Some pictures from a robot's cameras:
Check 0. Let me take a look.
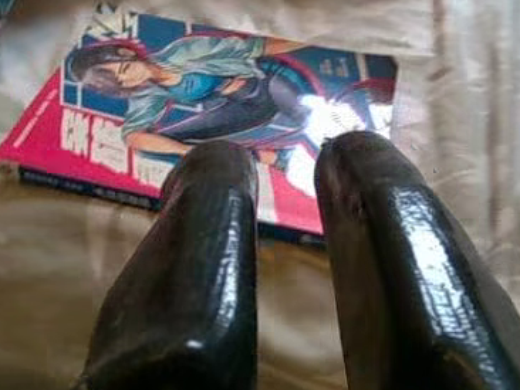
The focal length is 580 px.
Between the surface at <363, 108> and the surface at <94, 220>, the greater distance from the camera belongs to the surface at <363, 108>.
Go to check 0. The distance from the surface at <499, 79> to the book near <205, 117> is 213 mm.
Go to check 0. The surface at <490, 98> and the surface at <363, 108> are 99 mm apart.
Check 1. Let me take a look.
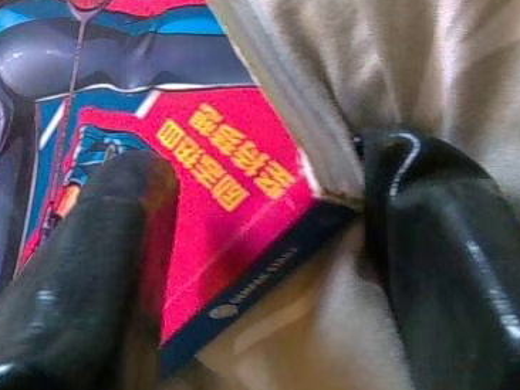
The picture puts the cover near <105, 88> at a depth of 134 mm.
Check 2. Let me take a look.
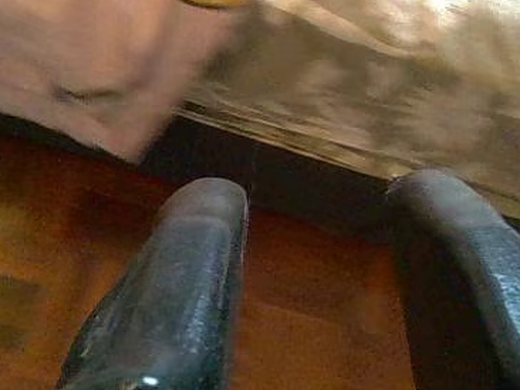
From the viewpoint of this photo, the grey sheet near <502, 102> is 464 mm away.
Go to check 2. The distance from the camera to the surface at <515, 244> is 72 mm.
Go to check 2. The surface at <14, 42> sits 431 mm from the camera.
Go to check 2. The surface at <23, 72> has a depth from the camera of 466 mm.
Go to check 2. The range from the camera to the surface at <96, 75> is 446 mm.
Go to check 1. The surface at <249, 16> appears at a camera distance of 103 mm.
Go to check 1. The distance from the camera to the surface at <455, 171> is 85 mm.
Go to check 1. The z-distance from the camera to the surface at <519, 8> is 78 mm.
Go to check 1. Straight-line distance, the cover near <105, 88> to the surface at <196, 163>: 40 mm.
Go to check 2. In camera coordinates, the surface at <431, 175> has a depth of 95 mm.
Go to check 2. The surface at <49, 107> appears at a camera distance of 502 mm.
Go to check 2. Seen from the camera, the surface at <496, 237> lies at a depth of 73 mm.
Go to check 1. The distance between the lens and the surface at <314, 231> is 93 mm.
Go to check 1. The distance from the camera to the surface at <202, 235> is 107 mm.
